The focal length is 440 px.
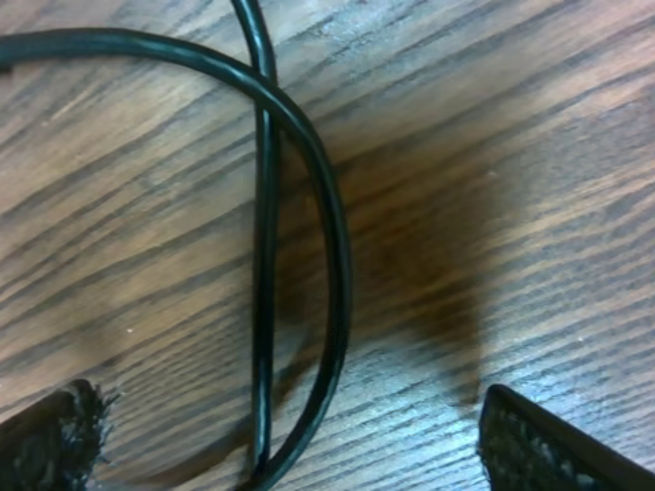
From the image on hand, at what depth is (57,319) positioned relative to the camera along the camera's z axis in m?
0.10

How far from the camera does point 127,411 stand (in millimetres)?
109

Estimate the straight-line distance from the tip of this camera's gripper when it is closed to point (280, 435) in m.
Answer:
0.02

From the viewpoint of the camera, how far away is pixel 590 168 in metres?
0.09

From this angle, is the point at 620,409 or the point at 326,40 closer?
the point at 326,40

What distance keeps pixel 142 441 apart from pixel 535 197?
11.1 centimetres

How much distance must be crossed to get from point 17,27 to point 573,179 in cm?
11.9

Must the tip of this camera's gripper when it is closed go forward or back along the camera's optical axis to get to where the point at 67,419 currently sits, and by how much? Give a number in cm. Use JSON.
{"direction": "back", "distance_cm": 2.1}

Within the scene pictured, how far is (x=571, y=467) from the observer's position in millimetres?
67

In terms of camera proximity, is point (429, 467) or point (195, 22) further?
point (429, 467)

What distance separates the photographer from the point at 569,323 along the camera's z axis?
0.10 metres

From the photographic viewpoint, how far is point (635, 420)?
108mm

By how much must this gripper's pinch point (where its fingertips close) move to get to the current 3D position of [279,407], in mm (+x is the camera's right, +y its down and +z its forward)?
(-5, 5, 14)

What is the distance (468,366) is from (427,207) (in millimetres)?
39

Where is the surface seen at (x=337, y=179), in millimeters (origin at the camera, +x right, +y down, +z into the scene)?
(2, -14, 94)

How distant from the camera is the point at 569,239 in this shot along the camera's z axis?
0.10 m

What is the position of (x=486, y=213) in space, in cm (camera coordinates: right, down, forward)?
(3.3, -0.7, 9.6)

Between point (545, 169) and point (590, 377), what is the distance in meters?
0.05

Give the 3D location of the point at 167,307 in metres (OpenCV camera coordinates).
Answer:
(-0.038, 0.015, 0.102)

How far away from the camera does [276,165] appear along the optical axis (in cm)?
9.2

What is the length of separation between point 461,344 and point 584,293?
2.8 cm

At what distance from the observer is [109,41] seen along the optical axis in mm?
83

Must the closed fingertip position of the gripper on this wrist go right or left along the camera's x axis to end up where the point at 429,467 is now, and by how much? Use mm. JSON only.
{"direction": "right", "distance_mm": 32}

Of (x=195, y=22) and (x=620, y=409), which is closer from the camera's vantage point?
(x=195, y=22)
